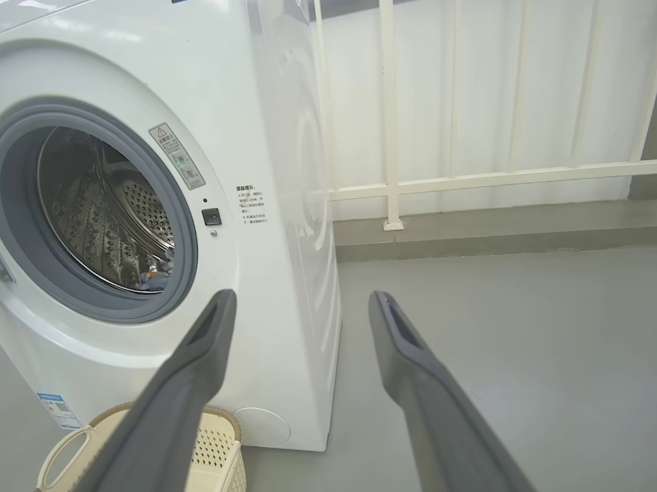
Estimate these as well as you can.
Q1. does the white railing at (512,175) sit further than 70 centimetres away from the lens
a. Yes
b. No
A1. a. Yes

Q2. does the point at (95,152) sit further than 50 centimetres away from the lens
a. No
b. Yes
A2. b. Yes

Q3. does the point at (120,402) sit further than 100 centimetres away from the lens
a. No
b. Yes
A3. a. No

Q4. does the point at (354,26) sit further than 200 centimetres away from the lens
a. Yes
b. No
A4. b. No

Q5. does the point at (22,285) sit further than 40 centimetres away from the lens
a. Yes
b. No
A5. a. Yes

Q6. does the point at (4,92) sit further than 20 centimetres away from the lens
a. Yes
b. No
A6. a. Yes

